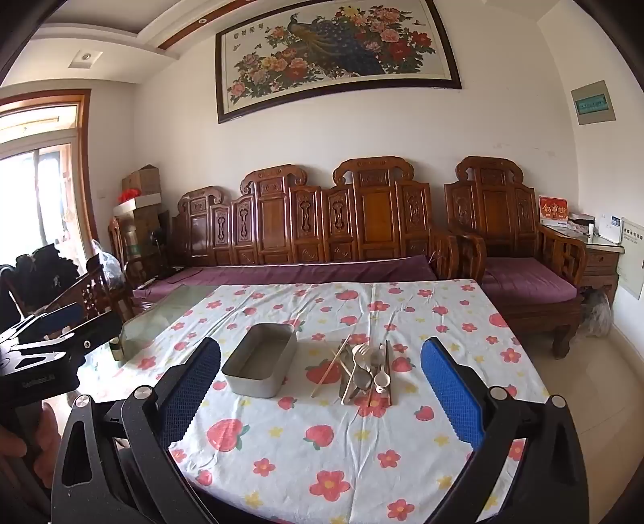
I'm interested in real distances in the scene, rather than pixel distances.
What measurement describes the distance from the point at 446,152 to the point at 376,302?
120.6 cm

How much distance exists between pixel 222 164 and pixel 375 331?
1764 mm

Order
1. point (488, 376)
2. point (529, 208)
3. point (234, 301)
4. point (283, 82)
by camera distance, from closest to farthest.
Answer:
point (488, 376) < point (234, 301) < point (529, 208) < point (283, 82)

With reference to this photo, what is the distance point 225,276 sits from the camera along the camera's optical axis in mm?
1566

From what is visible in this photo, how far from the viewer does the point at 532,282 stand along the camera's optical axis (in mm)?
869

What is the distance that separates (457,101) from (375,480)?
188.9cm

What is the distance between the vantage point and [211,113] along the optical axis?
5.265 feet

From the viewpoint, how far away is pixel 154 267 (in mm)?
1744

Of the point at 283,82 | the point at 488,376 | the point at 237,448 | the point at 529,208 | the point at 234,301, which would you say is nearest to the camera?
the point at 237,448

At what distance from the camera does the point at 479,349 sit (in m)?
0.485

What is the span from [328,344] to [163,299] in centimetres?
87.6

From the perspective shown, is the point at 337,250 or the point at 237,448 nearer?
the point at 237,448

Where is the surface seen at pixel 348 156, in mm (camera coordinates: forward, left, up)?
(1509, -185, 762)

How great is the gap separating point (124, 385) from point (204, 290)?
25.68 inches

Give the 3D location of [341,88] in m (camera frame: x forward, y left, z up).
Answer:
(1.328, -0.143, 1.234)

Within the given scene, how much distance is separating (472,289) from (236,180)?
1.730 meters

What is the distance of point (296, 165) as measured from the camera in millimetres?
1611

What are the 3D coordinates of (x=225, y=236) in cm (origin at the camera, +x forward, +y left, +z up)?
(182.4, 74.4, 27.5)

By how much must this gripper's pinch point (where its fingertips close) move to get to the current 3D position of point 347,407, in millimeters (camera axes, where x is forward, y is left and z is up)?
(284, -49, -215)

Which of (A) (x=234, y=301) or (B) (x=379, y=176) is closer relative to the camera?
(A) (x=234, y=301)

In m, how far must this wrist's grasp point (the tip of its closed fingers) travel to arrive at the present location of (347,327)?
0.567

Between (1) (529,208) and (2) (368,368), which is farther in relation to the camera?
(1) (529,208)

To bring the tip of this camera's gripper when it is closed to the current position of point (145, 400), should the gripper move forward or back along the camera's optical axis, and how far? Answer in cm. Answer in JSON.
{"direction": "back", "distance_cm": 6.9}

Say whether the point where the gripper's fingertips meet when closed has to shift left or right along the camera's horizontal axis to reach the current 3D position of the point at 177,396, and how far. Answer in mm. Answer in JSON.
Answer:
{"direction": "left", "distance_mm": 54}

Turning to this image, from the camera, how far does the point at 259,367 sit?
1.791 ft

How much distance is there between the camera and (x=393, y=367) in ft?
1.637

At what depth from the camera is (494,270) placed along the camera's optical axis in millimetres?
1060
